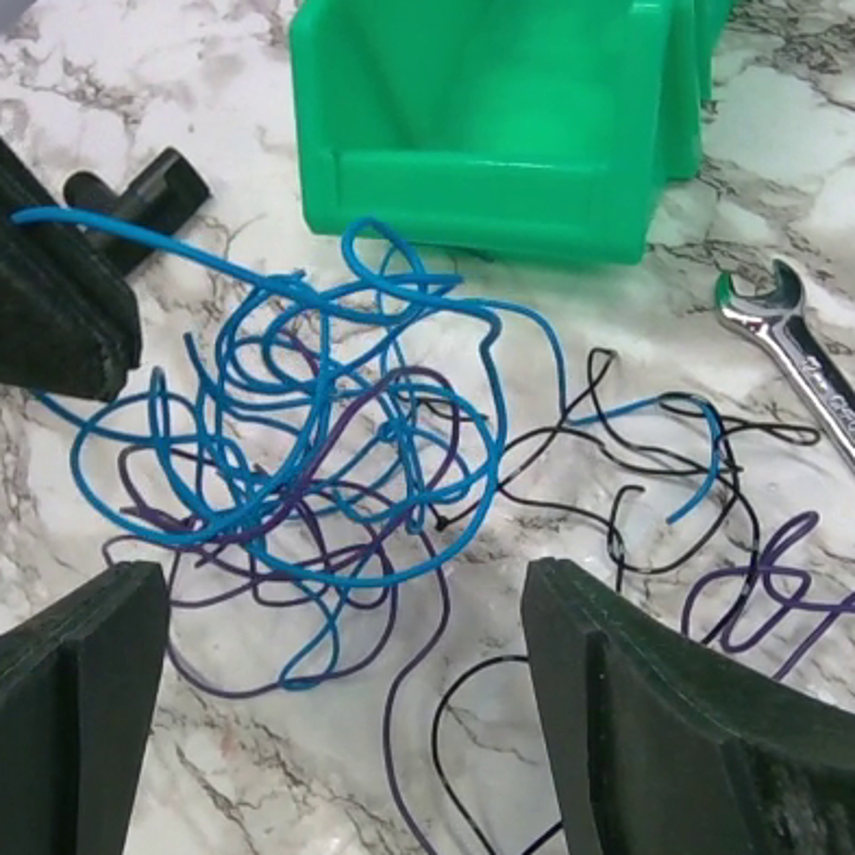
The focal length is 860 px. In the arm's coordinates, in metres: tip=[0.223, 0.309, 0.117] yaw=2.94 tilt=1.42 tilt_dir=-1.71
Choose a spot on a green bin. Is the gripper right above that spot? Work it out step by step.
Green bin: pixel (499, 96)
Going straight down, the gripper lands at: (490, 723)
Offset right in the picture ≈ 0.025 m
Offset up in the picture ≈ 0.239 m
Picture right, in the arm's axes = (cos(yaw), sin(yaw)) = (cos(2.94), sin(2.94)) = (-0.980, 0.200)
Picture up, in the arm's axes = (-sin(yaw), cos(yaw)) = (-0.200, -0.980)
Move = offset right × picture right + offset up × picture up = 0.025 × (-0.980, 0.200) + 0.239 × (-0.200, -0.980) = (-0.072, -0.229) m
Goal = tip + move = (0.223, 0.309) + (-0.072, -0.229) = (0.151, 0.080) m
Length of the move = √((-0.072)² + (-0.229)²) = 0.240 m
Lined up (within 0.02 m)? 0.240 ≥ 0.02, so no
